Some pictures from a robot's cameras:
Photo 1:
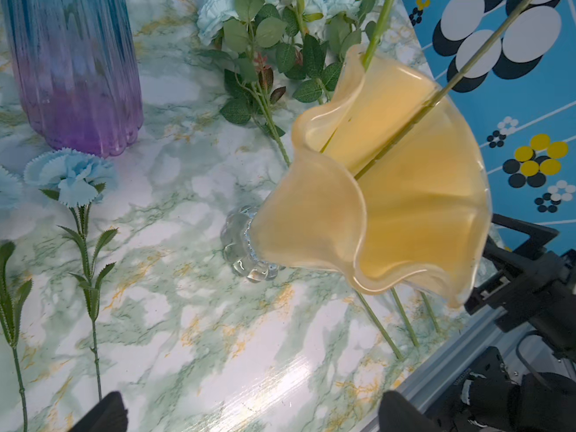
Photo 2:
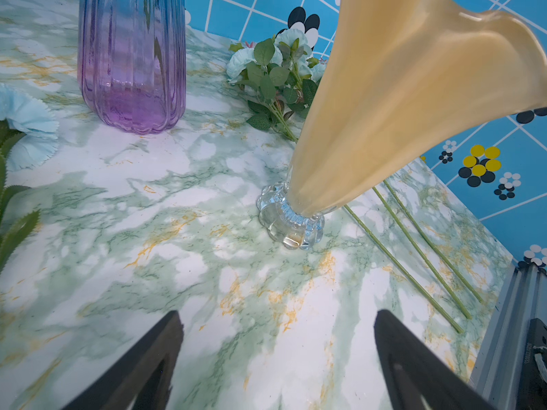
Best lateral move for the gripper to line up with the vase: left.
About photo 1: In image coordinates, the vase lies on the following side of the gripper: left.
